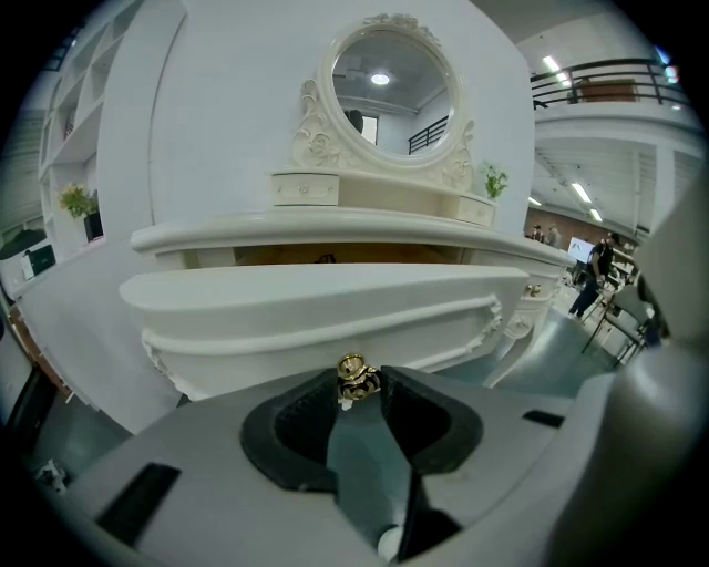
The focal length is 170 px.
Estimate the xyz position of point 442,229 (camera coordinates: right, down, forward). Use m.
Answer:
(0.103, -0.064, 0.178)

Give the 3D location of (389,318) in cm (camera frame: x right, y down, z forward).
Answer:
(2.2, 2.3, 10.6)

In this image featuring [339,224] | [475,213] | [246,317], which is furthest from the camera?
[475,213]

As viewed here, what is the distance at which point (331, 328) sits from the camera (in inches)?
3.92

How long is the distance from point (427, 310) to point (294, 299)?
0.289 ft

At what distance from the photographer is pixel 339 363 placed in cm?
10.6

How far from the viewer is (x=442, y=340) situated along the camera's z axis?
0.13 metres

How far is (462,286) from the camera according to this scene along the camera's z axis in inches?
4.47

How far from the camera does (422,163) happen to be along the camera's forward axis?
482mm

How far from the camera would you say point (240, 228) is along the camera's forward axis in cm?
12.9

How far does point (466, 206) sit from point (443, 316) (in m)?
0.54

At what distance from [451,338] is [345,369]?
94 millimetres

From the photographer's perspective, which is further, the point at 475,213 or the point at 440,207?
the point at 440,207

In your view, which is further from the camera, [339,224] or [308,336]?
[339,224]

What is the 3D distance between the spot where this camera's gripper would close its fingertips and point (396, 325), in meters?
0.03

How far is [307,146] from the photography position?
1.355 feet

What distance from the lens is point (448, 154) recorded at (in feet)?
1.55

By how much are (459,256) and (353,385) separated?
24.6cm

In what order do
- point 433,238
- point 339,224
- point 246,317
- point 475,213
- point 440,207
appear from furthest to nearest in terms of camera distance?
point 440,207
point 475,213
point 433,238
point 339,224
point 246,317

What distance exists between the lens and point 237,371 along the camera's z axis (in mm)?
96

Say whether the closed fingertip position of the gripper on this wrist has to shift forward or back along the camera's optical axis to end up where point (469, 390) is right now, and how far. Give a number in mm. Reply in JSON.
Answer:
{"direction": "back", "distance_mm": 53}

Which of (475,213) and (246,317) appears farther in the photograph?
(475,213)

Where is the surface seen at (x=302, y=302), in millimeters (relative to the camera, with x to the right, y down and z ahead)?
(-30, 11, 91)

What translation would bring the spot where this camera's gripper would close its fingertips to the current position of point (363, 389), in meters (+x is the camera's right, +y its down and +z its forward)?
(-0.002, 0.017, -0.011)

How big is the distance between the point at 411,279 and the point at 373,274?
0.03m

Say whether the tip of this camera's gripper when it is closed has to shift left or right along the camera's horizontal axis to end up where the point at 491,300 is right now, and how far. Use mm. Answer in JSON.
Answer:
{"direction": "right", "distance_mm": 113}

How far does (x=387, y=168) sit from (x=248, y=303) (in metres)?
0.58
